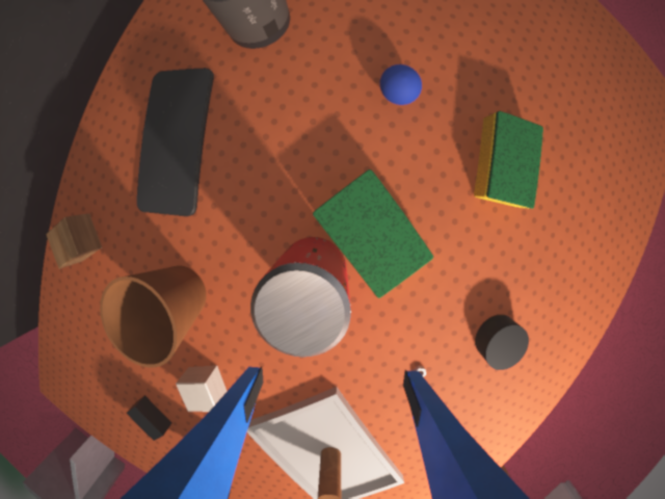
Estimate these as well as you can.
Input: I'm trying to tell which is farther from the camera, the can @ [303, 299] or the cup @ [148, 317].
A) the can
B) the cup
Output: B)
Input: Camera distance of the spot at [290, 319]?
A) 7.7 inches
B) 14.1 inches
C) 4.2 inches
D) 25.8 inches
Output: A)
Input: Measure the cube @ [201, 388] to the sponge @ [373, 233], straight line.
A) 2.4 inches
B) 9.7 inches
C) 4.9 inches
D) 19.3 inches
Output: B)
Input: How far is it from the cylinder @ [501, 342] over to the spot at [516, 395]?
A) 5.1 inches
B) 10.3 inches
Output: A)
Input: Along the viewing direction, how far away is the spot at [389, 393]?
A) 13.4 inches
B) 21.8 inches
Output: A)
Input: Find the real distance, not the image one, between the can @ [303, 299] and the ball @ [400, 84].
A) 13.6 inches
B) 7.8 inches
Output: B)
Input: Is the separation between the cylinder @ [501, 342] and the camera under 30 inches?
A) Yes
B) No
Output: A)
